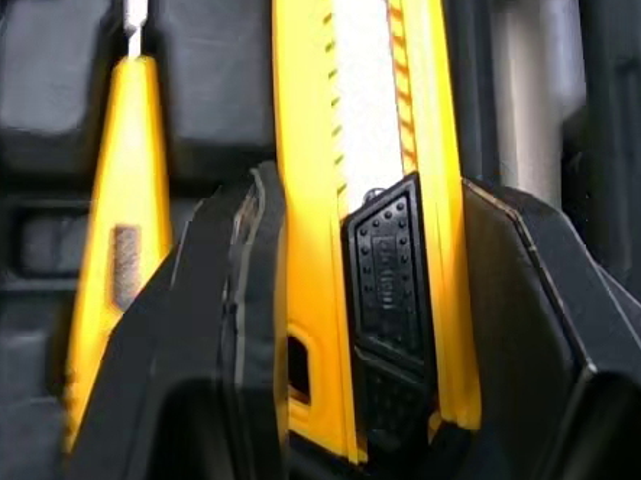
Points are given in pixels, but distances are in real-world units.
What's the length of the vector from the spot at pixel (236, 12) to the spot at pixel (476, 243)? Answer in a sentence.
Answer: As the crow flies, the spot at pixel (236, 12) to the spot at pixel (476, 243) is 0.072m.
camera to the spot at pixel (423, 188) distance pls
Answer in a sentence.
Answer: From where the picture was taken, the spot at pixel (423, 188) is about 0.090m away.
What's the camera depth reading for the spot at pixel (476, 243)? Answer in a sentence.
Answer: Along the camera's viewing axis, the spot at pixel (476, 243) is 0.085m out.
